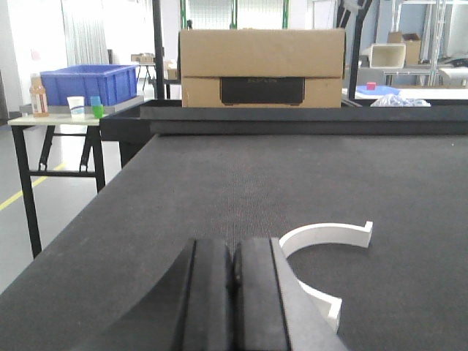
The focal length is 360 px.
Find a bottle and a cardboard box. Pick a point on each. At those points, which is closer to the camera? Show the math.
Bottle: pixel (37, 95), depth ≈ 148.4 cm
Cardboard box: pixel (262, 66), depth ≈ 101.0 cm
Comparison: 101.0 < 148.4
Answer: cardboard box
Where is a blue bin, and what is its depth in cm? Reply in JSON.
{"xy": [88, 82], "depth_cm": 158.0}
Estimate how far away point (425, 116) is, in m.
1.014
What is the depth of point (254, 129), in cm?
103.6
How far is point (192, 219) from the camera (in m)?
0.531
